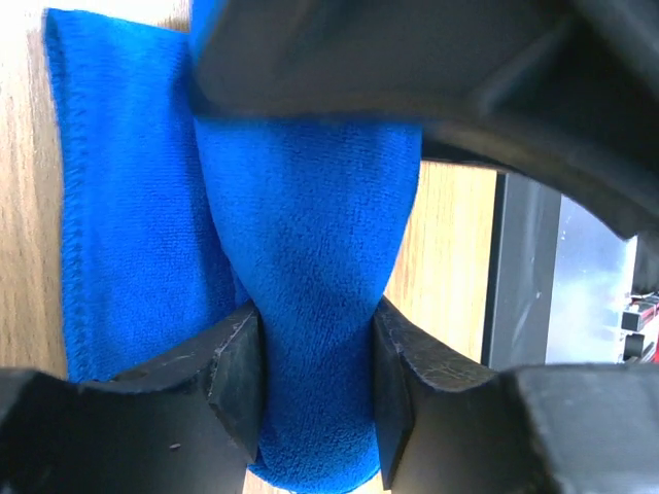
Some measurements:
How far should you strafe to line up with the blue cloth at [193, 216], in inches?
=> left: 1.6 inches
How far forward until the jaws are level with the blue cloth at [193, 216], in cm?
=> 1.3 centimetres
